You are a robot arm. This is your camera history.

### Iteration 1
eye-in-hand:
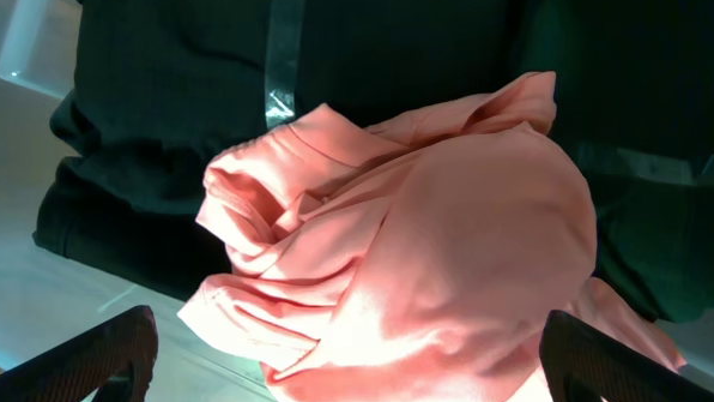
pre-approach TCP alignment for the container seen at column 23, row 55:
Left by 0.239 meters, up by 0.049 meters.

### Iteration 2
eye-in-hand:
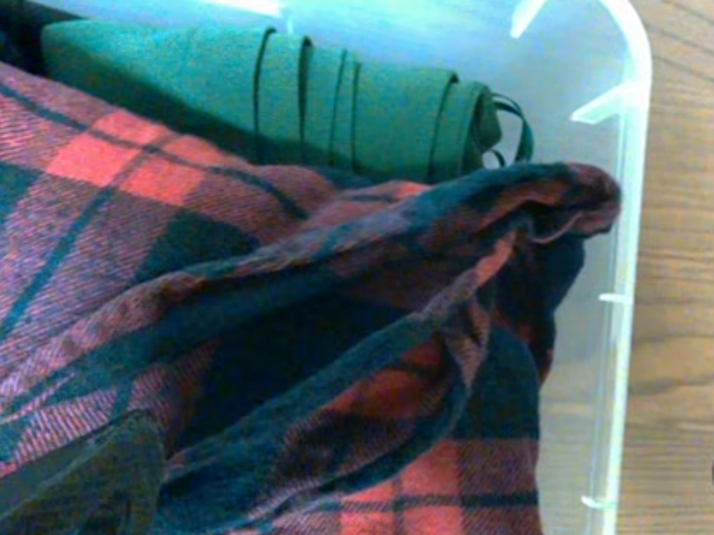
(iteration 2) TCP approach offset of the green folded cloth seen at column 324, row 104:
0.091 meters.
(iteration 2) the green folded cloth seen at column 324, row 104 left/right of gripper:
Left.
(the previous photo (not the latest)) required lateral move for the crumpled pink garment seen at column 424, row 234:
Right.
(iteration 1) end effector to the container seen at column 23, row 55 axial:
0.224 meters.
